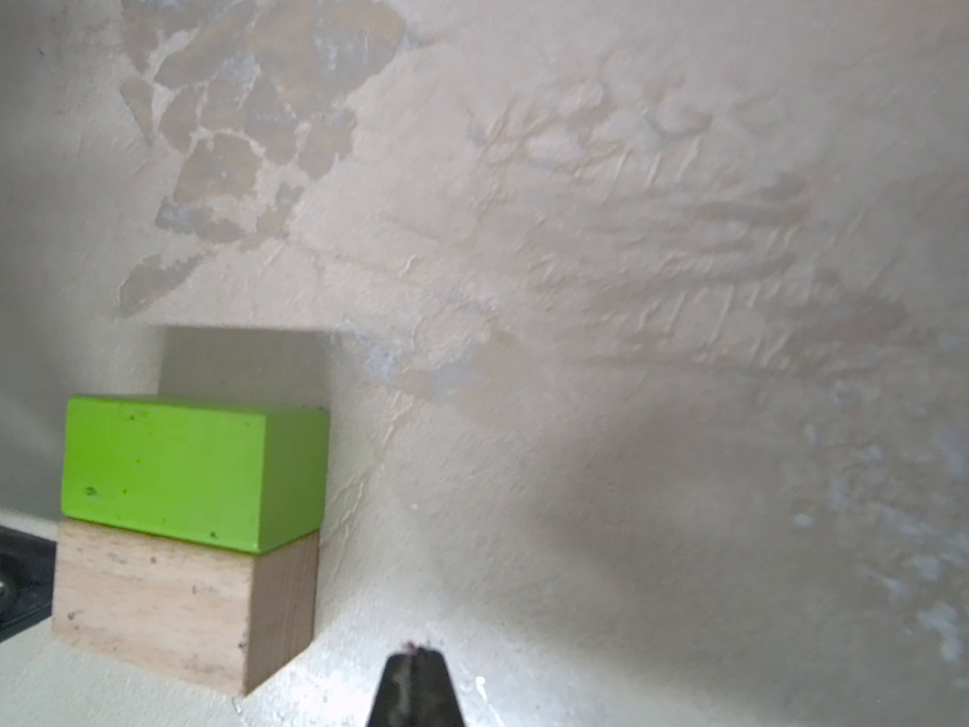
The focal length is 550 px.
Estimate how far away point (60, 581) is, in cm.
13.9
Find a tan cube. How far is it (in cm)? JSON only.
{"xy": [203, 614], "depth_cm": 12.4}
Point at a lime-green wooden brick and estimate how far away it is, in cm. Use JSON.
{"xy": [192, 472], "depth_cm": 12.6}
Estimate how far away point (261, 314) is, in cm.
15.7
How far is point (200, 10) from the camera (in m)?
0.17
